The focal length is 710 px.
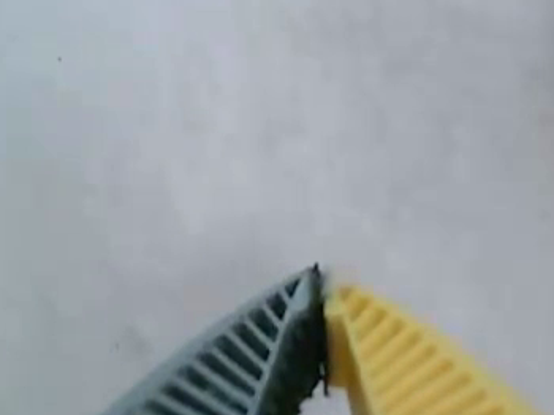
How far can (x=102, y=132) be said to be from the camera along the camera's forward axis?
21.7cm

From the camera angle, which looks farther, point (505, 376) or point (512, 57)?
point (512, 57)

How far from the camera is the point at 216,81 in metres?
0.214

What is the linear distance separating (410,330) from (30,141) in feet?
0.496

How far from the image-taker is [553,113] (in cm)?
18.3

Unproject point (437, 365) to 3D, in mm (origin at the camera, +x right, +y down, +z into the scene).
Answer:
(23, 22, 102)

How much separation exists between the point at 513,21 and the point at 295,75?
65mm

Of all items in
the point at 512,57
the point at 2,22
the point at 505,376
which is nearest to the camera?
the point at 505,376

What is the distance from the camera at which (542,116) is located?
0.602ft

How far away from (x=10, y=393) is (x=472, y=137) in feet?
0.445

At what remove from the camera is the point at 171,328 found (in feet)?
0.619

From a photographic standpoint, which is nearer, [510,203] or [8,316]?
[510,203]

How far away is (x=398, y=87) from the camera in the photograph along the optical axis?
0.198 m

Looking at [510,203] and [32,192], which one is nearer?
[510,203]

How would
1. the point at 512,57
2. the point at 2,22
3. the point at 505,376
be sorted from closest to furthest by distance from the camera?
the point at 505,376 → the point at 512,57 → the point at 2,22

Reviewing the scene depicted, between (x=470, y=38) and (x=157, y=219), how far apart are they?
102mm

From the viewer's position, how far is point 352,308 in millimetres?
117

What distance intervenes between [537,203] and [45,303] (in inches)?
5.19

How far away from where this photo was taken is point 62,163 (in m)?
0.216

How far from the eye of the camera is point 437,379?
0.099 meters

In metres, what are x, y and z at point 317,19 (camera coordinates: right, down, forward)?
(0.012, -0.057, 0.214)

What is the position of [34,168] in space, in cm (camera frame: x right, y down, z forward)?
(-7.0, -1.2, 21.8)
